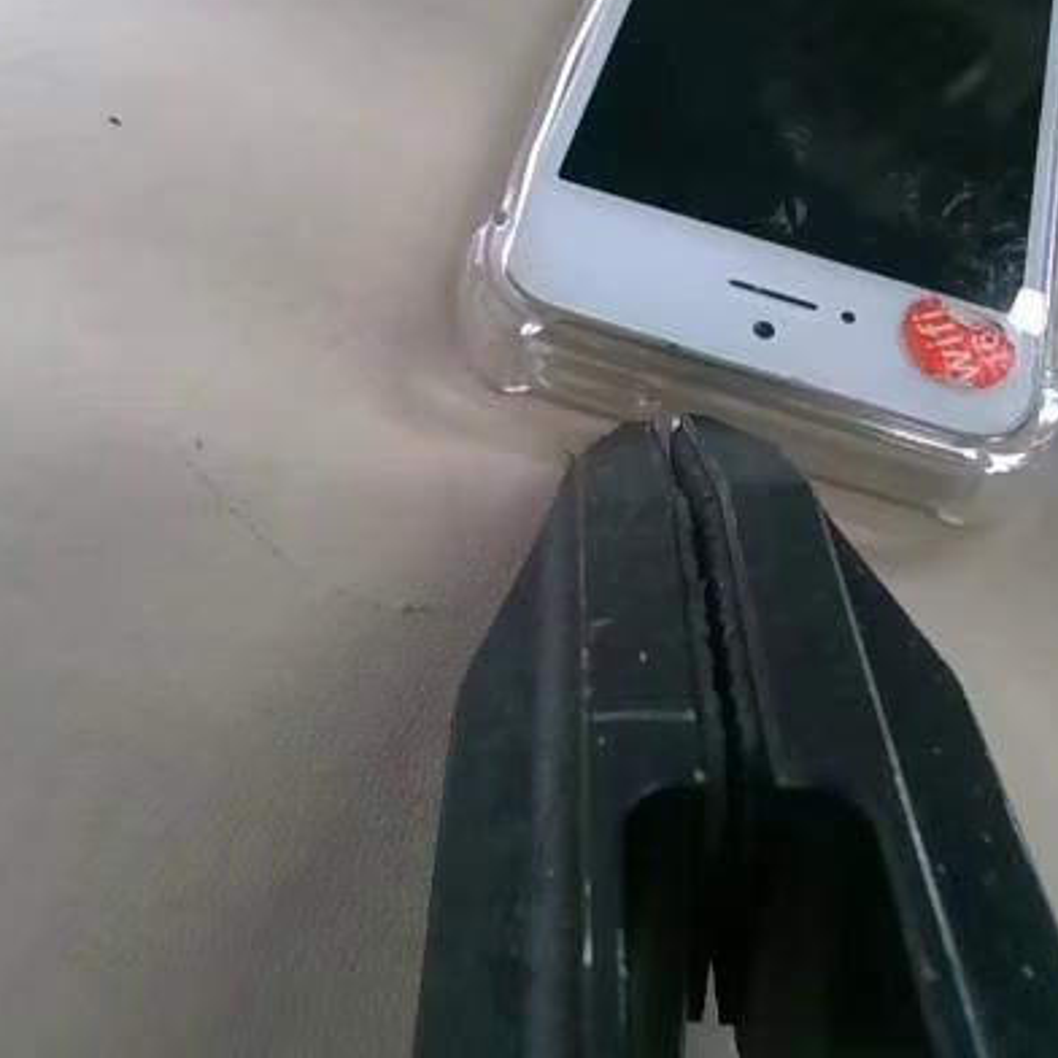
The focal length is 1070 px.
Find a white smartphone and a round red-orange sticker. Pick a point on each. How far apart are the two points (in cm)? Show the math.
White smartphone: at (832, 63), depth ≈ 12.0 cm
Round red-orange sticker: at (954, 336), depth ≈ 10.4 cm
Difference in the image plane ≈ 3.3 cm
Depth difference = 12.0 − 10.4 = 1.6 cm
Distance = √(difference in the image plane² + depth difference²) = √(3.3² + 1.6²) = 3.7 cm
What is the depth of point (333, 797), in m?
0.088
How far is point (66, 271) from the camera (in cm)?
10.8
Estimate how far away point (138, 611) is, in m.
0.094
